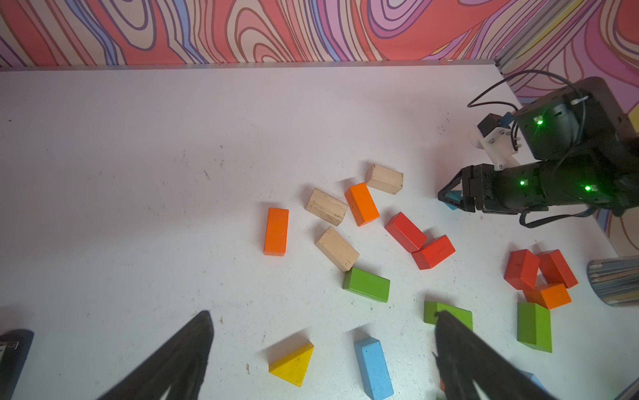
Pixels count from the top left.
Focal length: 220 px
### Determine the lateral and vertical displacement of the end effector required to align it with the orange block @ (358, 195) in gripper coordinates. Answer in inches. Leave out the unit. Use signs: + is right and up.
2.4, -3.0

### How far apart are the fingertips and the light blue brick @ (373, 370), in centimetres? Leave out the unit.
25.1

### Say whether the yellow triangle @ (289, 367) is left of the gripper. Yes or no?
yes

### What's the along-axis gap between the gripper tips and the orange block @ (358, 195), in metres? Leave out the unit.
0.267

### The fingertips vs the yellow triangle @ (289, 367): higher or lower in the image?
higher

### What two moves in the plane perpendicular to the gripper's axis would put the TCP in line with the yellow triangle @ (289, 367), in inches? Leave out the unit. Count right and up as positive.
-1.5, -7.9

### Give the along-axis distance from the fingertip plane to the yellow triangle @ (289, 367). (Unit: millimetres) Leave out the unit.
88

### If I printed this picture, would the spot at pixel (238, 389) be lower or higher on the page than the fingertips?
lower

